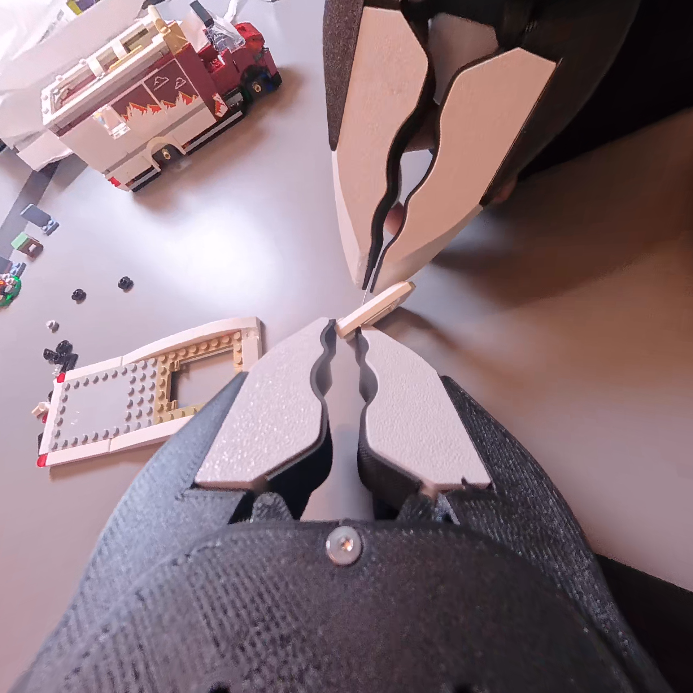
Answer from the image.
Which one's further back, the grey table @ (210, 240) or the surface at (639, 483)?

the grey table @ (210, 240)

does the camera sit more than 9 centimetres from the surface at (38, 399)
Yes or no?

yes

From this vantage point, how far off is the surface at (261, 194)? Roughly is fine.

23 centimetres

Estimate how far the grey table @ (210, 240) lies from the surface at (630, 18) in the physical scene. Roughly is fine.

24 centimetres

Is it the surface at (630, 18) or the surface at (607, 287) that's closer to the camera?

the surface at (630, 18)

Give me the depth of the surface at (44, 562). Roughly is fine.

17 centimetres

